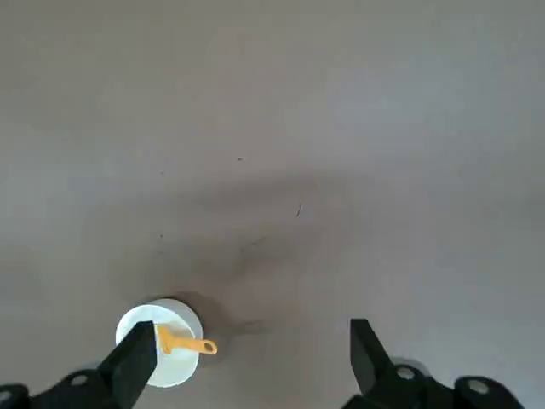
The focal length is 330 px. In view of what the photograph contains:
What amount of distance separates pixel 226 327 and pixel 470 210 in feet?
1.145

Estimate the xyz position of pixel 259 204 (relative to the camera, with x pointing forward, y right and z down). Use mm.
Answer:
(424, -18, -1)

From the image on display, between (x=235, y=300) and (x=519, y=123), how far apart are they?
0.400m

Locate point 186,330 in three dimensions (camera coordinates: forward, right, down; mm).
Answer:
(436, -115, 165)

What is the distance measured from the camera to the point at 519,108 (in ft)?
1.159

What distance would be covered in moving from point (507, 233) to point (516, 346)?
143 millimetres

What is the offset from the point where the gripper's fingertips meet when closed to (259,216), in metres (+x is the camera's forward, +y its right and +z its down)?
(0.271, -0.010, -0.042)

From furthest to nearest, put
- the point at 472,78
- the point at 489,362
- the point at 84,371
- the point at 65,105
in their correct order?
the point at 65,105
the point at 489,362
the point at 472,78
the point at 84,371

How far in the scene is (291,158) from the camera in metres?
0.406

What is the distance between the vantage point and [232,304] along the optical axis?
45.6 centimetres

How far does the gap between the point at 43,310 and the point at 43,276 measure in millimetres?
58

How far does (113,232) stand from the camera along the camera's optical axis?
46.8 cm

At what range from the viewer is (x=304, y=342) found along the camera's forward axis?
44.6 centimetres

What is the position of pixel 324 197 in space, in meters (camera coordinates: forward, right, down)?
(0.407, 0.062, -0.011)

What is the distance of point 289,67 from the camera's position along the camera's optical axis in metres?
0.388

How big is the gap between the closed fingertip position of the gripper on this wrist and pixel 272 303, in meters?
0.300

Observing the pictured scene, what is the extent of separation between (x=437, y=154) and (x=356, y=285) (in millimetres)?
184

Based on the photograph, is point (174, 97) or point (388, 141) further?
point (174, 97)

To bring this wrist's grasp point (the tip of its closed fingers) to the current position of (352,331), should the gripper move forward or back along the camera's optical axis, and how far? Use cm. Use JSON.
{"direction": "back", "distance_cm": 2.5}

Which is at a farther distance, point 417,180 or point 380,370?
point 417,180

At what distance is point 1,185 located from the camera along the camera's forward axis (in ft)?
1.597

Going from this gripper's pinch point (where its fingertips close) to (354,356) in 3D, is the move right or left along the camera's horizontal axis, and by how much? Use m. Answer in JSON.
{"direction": "right", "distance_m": 0.041}

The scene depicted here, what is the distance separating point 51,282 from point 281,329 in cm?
35.9

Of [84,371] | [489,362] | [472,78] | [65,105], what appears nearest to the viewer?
[84,371]

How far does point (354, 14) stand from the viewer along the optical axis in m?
0.366

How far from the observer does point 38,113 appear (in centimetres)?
45.6

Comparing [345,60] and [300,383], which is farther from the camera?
[300,383]
